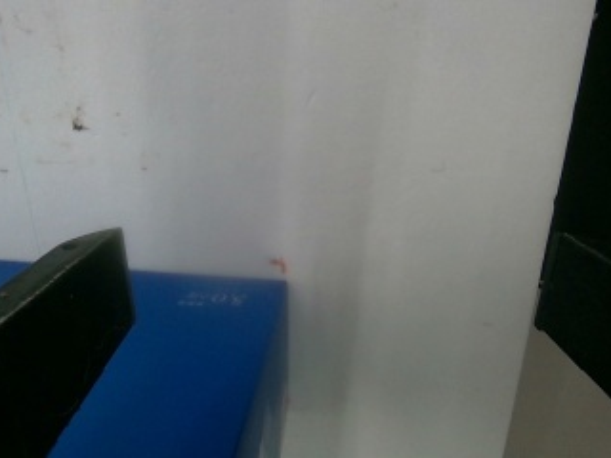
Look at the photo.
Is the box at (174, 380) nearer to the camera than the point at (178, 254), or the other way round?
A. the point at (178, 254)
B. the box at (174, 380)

B

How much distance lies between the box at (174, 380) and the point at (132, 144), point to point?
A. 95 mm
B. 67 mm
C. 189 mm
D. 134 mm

D

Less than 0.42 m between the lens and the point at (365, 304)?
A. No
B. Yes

B

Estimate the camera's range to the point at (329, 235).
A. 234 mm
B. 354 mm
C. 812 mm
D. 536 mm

A

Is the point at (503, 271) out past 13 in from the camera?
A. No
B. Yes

A

